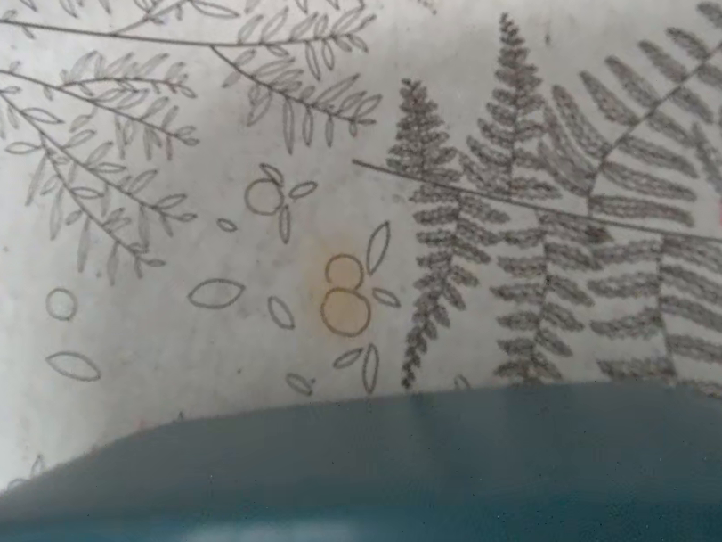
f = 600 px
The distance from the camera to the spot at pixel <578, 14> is 3.7 inches.
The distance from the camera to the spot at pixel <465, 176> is 4.0 inches.
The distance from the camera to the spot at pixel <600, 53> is 3.7 inches.
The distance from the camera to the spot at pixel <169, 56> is 4.4 inches.
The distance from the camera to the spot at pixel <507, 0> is 3.8 inches.
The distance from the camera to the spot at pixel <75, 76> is 4.6 inches.
